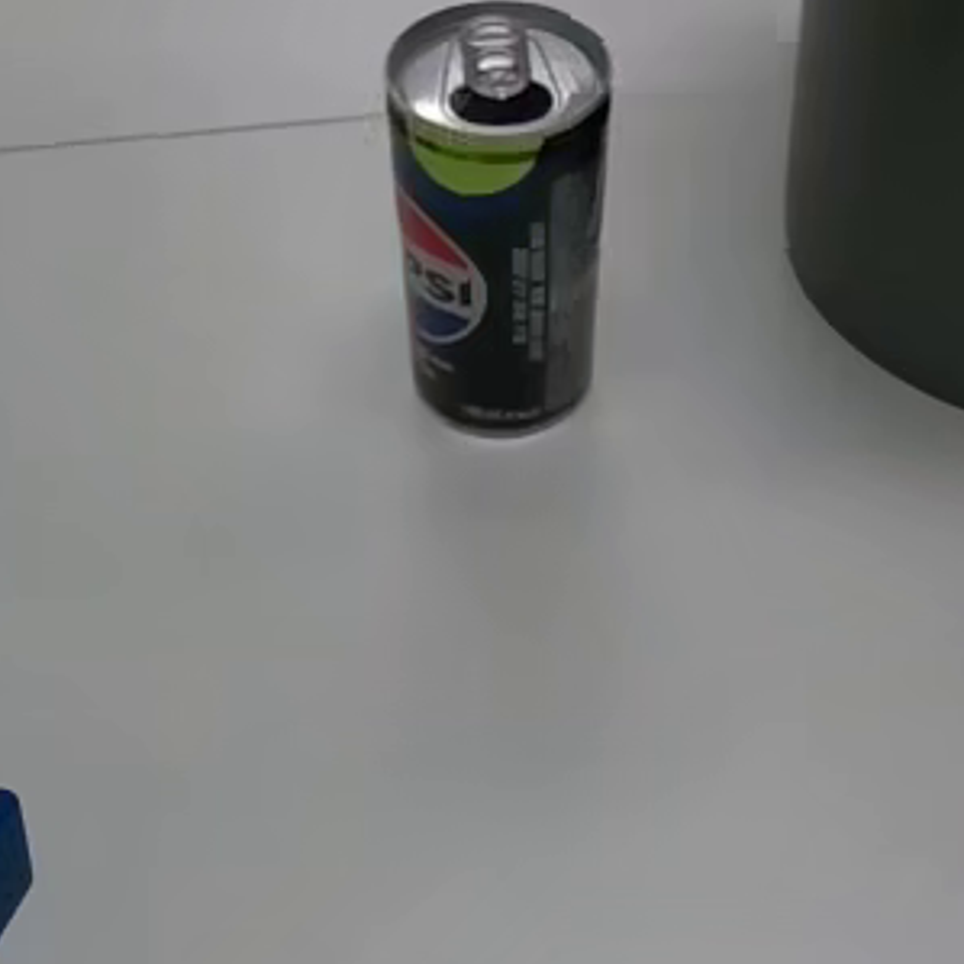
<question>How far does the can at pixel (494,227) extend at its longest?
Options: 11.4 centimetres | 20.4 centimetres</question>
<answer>11.4 centimetres</answer>
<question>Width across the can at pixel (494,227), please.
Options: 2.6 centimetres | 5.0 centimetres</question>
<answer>5.0 centimetres</answer>
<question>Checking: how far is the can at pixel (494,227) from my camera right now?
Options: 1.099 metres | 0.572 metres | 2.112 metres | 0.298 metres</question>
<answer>0.298 metres</answer>
